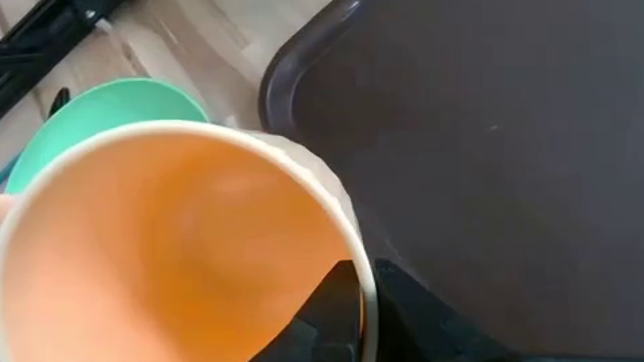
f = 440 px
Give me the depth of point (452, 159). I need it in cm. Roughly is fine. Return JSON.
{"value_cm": 32}
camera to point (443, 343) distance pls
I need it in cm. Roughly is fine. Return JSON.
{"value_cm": 6}
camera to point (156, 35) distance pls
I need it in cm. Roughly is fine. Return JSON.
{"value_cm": 46}
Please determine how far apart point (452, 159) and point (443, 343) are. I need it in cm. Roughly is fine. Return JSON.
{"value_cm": 28}
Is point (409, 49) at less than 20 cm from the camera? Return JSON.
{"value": false}
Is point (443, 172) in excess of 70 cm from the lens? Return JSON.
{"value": false}
